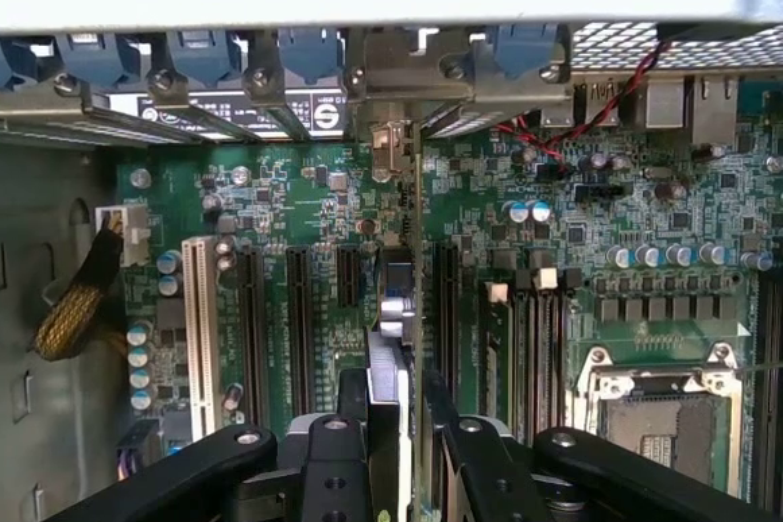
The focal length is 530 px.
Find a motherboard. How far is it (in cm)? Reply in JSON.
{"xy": [592, 305], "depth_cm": 22.8}
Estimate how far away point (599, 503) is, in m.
0.09
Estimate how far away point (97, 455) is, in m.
0.21
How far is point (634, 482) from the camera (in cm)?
8.7
